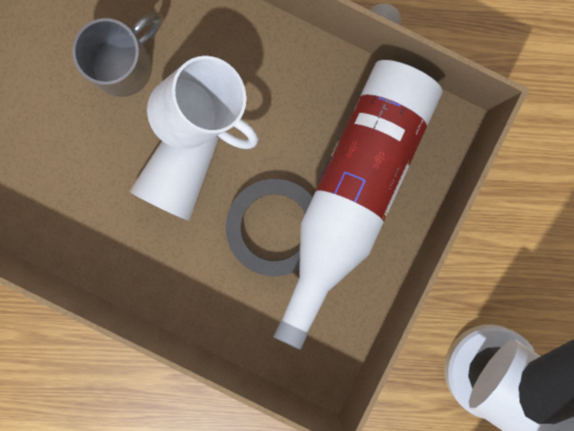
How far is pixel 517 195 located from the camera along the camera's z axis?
1.126 meters

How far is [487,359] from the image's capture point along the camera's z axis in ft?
3.405

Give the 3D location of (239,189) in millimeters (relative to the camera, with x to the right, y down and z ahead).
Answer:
(-54, -30, 1123)

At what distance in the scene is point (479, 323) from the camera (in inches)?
44.28

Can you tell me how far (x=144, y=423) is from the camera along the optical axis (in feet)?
3.687

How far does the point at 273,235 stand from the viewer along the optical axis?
1.122 meters

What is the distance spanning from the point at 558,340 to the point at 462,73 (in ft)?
1.123

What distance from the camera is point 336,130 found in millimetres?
1123

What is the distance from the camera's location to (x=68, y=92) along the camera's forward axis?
3.686ft

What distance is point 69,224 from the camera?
3.683ft

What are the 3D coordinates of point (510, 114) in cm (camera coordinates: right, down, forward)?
(22.0, -9.9, 95.8)

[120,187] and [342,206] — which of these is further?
[120,187]

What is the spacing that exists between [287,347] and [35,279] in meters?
0.293

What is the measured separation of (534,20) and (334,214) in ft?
1.215

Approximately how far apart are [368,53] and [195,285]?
1.095ft

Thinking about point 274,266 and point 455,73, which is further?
point 274,266

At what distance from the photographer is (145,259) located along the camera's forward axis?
1.122m

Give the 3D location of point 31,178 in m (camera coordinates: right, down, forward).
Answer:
(-0.294, -0.043, 1.123)

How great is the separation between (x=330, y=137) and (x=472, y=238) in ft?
0.658

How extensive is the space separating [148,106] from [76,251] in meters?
0.204

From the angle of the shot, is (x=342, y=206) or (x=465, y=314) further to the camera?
(x=465, y=314)
